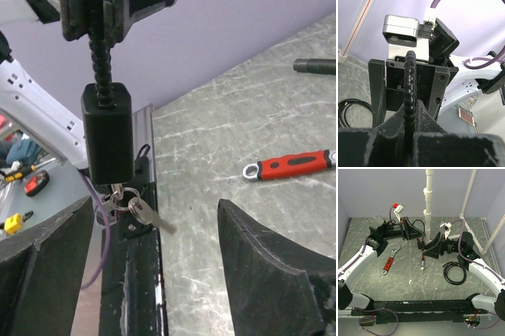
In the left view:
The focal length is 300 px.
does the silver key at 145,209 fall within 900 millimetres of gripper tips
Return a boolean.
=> true
